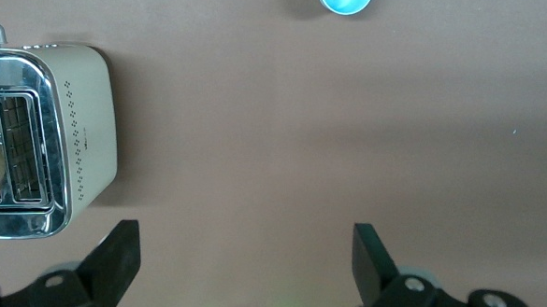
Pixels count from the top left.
### So is the toaster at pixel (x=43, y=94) left of the fingers, or right of them?
[A] right
[B] left
B

### How far is the toaster in front of your fingers, counting only the gripper's forward direction?
[A] 0.29 m
[B] 0.20 m
A

### What's the vertical misalignment between the gripper heading and the toaster, seen in the wrist cam?
[A] 0.05 m up
[B] 0.05 m down
A

